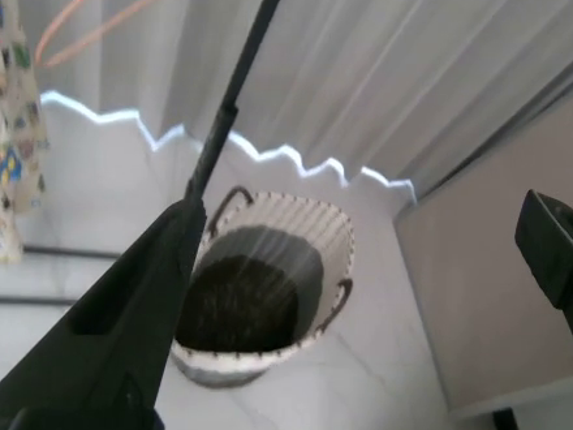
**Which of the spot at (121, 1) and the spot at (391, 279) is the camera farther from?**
spot at (391, 279)

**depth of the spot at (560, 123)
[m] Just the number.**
1.19

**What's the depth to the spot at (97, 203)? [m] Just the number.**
1.30

